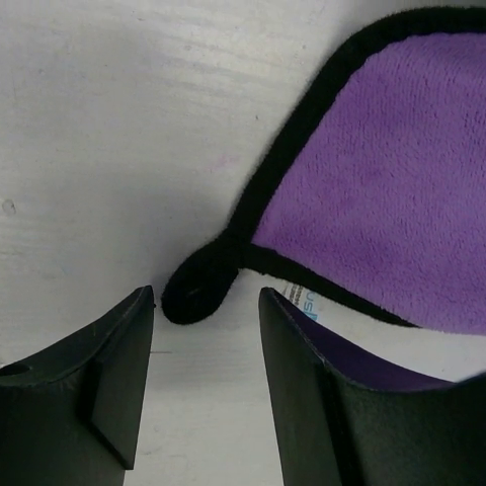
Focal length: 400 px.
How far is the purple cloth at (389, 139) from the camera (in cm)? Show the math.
Physical size ~ 10.2 cm
Edges: (389, 46), (389, 310)
Size in pixels = 310 - 46 = 264 px
Depth = focal length * physical size / size in pixels = 400 * 10.2 / 264 = 15.5 cm
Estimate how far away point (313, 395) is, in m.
0.075
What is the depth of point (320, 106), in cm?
14.2
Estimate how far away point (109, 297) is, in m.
0.156
